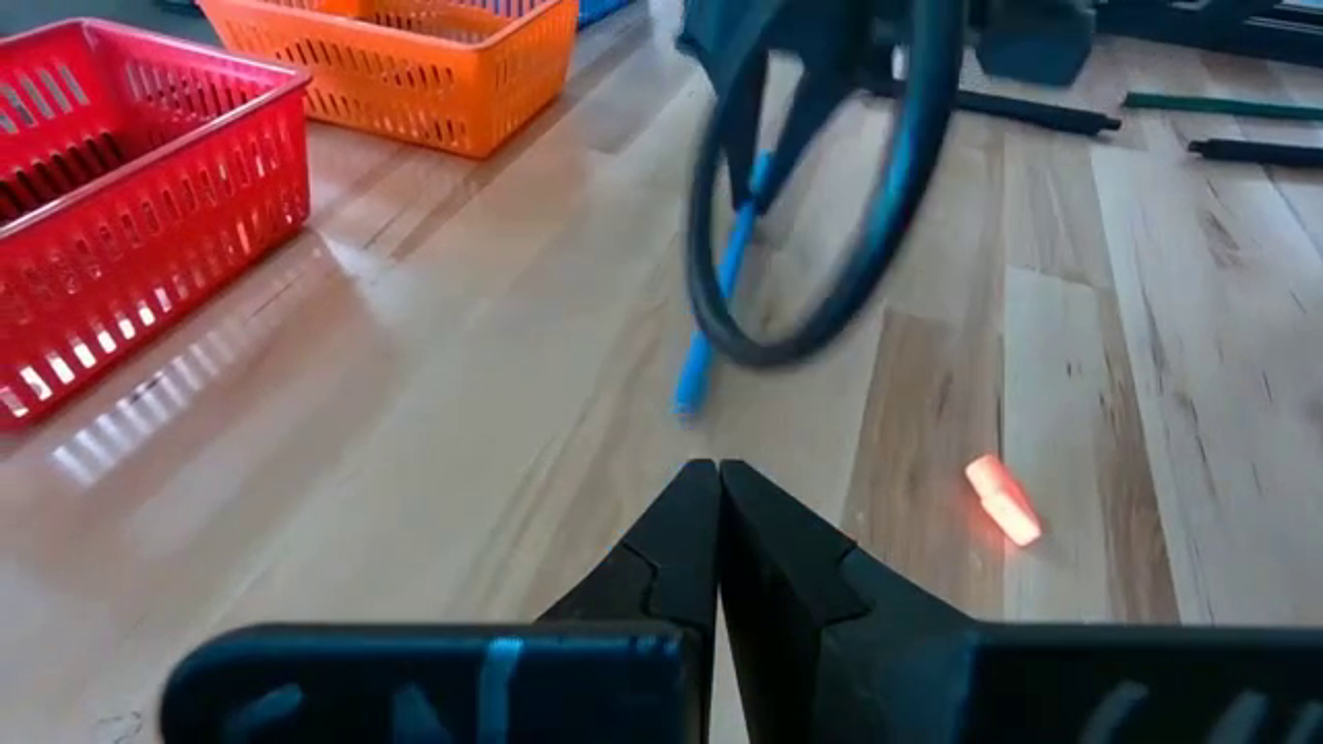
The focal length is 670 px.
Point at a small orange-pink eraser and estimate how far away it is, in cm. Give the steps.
Location: (1001, 499)
Edges: (981, 458), (1027, 544)
Size in the image = √((1027 − 981)² + (544 − 458)²) = 98 px
Actual size ≈ 2.6 cm
Distance from the camera = focal length × actual size / size in the image = 670 × 2.6 / 98 = 17.8 cm
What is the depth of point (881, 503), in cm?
19.0
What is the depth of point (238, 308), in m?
0.23
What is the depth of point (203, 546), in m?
0.17
